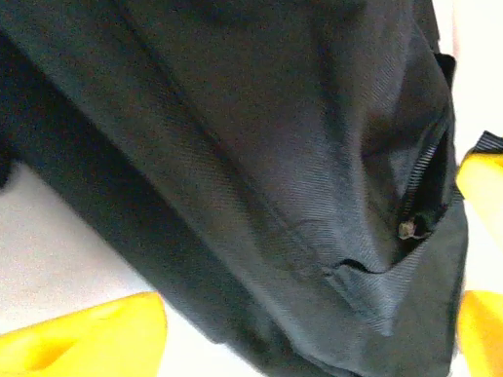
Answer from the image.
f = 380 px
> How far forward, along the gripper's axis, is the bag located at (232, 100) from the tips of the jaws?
5.4 cm
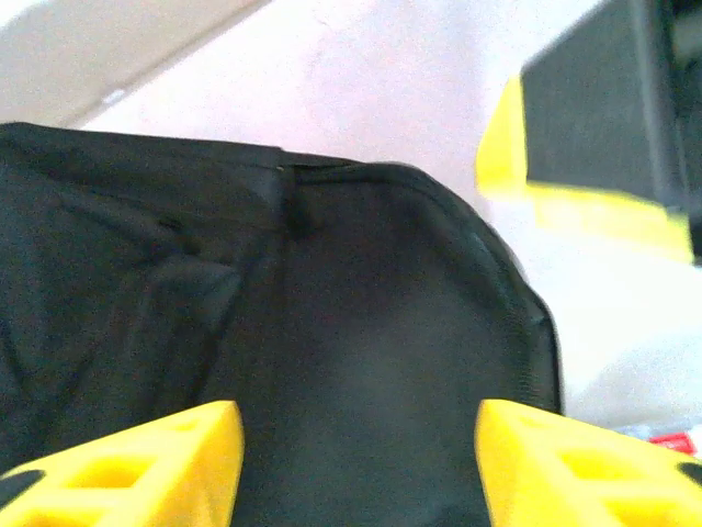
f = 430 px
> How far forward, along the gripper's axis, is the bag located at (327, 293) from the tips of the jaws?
17.1 cm
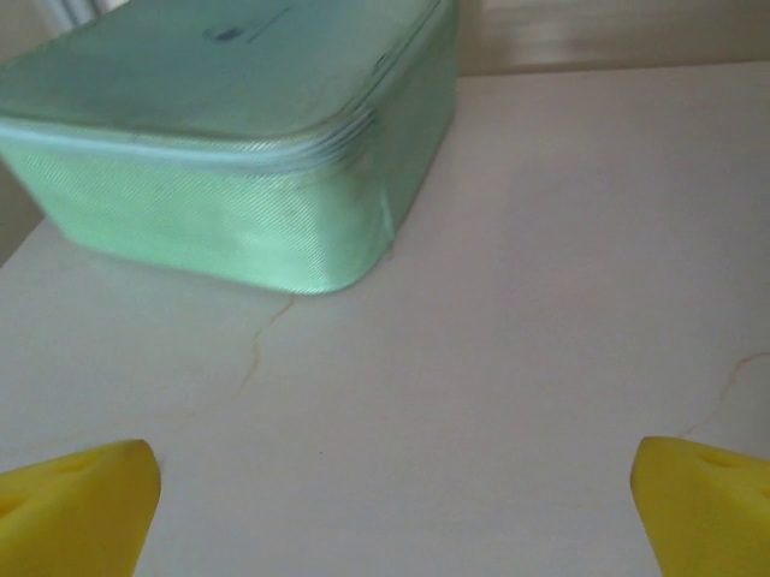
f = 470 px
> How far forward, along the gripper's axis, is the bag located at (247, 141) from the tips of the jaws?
12.8 cm
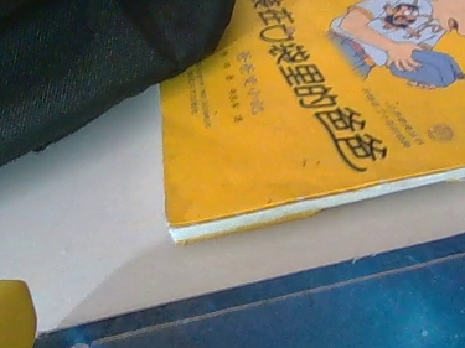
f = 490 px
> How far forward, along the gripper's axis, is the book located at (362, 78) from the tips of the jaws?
12.5 cm
